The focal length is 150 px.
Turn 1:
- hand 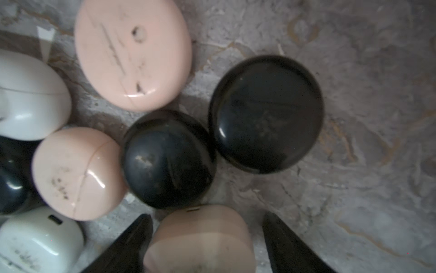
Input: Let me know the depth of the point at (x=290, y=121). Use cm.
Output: 6.2
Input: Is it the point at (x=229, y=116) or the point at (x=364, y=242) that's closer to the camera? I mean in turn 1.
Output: point at (x=229, y=116)
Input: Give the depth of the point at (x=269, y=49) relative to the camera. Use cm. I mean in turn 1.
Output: 7.4
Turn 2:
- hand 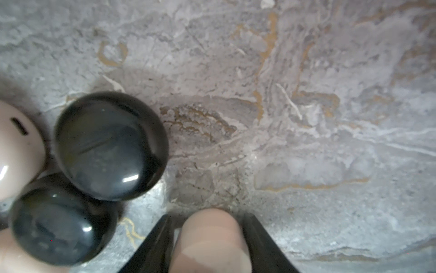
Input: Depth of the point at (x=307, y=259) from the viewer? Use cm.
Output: 10.7
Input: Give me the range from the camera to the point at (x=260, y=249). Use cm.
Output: 6.7
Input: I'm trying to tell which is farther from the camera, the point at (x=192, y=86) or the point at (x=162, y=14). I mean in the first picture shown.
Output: point at (x=192, y=86)
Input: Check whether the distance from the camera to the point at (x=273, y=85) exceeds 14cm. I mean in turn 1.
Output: No
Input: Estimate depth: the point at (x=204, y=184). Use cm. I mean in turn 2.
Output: 9.2
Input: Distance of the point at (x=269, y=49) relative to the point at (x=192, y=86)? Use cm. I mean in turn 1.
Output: 4.2
